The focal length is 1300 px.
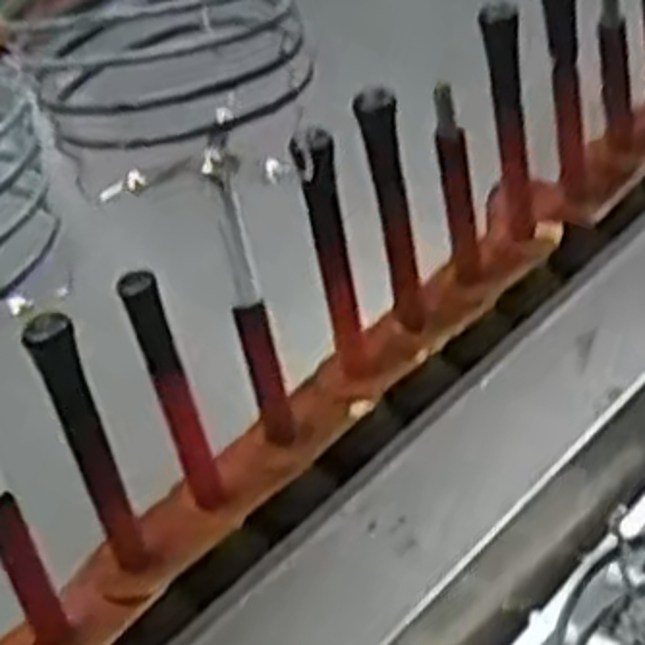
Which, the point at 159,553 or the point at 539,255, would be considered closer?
the point at 159,553

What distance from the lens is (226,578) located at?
26.20 inches

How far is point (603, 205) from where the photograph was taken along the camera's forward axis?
80.8cm

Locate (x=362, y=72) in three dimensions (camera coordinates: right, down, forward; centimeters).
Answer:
(4.8, -30.3, 156.5)

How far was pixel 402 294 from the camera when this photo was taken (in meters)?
0.72

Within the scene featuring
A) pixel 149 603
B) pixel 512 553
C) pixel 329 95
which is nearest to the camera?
pixel 149 603

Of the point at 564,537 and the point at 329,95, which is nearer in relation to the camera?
the point at 564,537

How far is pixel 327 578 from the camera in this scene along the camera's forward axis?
2.098 feet

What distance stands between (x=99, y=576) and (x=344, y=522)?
0.13 meters

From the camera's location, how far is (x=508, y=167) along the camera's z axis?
30.33 inches

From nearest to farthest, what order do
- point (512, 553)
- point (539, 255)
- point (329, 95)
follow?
point (512, 553) < point (539, 255) < point (329, 95)

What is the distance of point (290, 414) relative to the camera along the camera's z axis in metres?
0.67

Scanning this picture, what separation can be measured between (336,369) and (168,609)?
15.2 centimetres

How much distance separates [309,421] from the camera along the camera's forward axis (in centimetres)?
67.6

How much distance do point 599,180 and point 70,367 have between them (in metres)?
0.40

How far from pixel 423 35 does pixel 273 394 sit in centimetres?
98.4

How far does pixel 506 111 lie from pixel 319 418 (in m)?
0.22

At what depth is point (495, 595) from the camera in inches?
26.56

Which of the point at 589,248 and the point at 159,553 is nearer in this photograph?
the point at 159,553

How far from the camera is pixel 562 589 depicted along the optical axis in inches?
26.41

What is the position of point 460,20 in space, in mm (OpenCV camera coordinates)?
(166, -364, 1552)

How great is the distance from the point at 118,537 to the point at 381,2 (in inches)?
41.50

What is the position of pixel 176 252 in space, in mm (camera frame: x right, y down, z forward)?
(-96, -47, 858)
